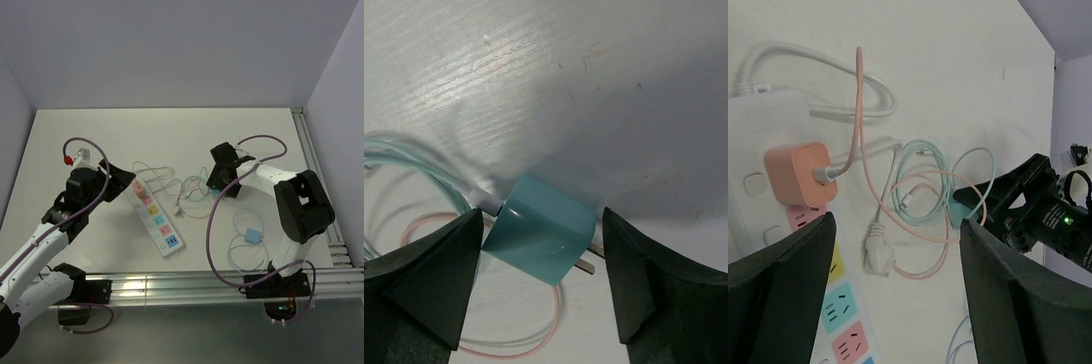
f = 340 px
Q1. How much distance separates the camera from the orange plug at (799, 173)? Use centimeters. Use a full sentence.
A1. Looking through the camera, the orange plug at (799, 173) is about 21.7 centimeters away.

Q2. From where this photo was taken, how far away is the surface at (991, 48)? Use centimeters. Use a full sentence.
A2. The surface at (991, 48) lies at roughly 56.5 centimeters from the camera.

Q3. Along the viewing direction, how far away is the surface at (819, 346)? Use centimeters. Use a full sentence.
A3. Relative to the camera, the surface at (819, 346) sits at a depth of 27.8 centimeters.

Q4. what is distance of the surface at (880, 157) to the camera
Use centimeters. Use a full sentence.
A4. The surface at (880, 157) lies at roughly 37.5 centimeters from the camera.

